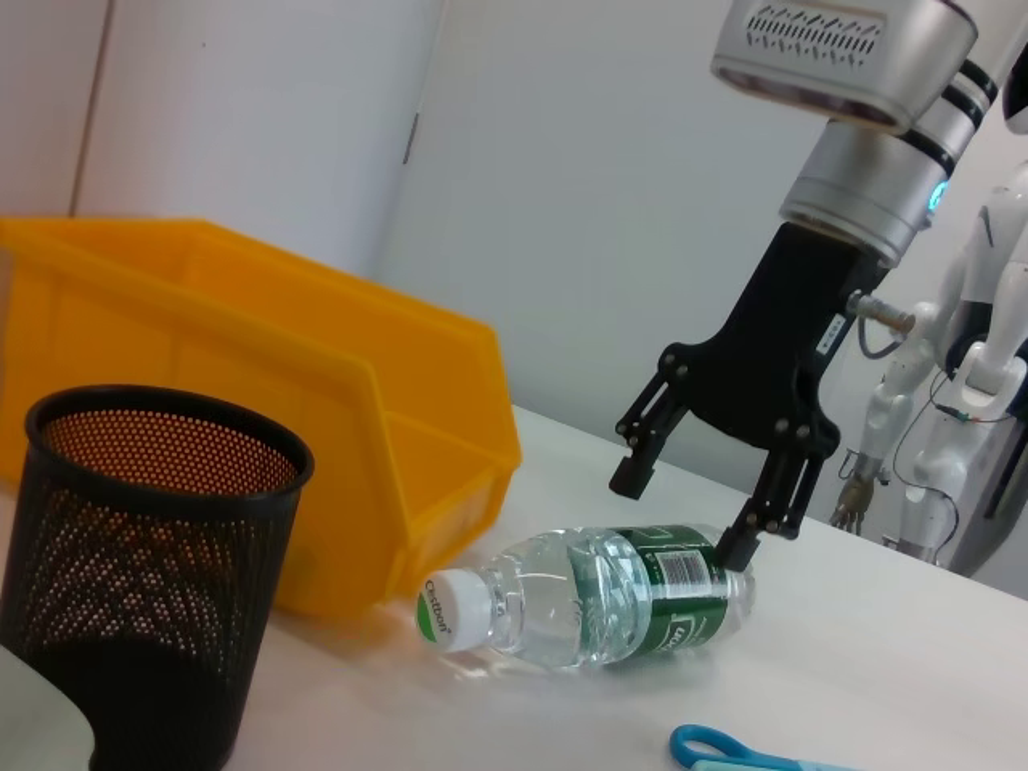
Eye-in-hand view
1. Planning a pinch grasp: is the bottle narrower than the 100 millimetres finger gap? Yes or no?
Yes
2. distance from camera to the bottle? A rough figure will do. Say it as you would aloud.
Four hundred seventeen millimetres
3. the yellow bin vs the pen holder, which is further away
The yellow bin
